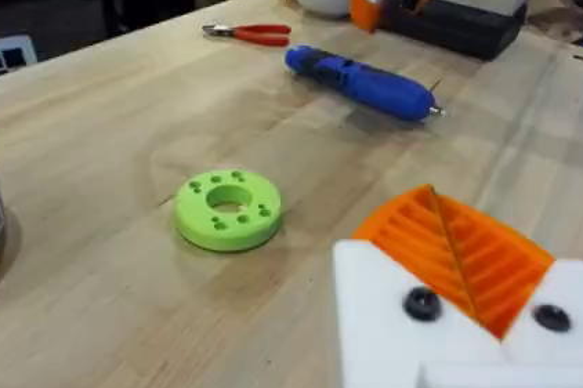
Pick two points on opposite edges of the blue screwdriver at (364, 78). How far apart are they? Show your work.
Real size: about 4.4 cm
Edges: (356, 101), (370, 66)
Apparent size = sqrt((370 - 356)^2 + (101 - 66)^2) = 38 px
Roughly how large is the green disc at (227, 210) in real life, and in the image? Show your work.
Real size: about 8.5 cm
Edges: (174, 210), (281, 210)
Apparent size = 281 - 174 = 107 px
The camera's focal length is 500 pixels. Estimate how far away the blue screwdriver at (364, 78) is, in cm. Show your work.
Depth = focal length * real size / apparent size = 500 * 4.4 / 38 = 57.9 cm
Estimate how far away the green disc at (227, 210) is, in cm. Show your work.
Depth = focal length * real size / apparent size = 500 * 8.5 / 107 = 39.7 cm
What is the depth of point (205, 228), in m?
0.386
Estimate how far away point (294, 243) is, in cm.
41.0
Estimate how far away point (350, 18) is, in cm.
88.1
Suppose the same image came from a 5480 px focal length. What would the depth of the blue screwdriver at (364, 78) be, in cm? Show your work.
Depth = focal length * real size / apparent size = 5480 * 4.4 / 38 = 634.5 cm
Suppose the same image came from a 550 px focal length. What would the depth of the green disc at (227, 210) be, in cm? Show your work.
Depth = focal length * real size / apparent size = 550 * 8.5 / 107 = 43.7 cm
